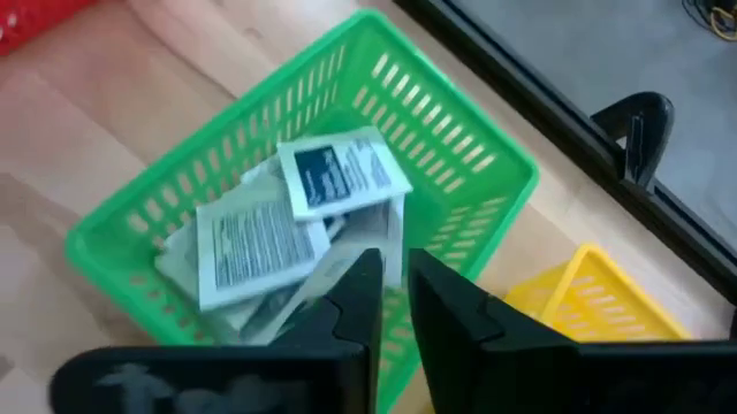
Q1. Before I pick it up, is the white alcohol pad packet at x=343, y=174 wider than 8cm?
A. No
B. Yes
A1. A

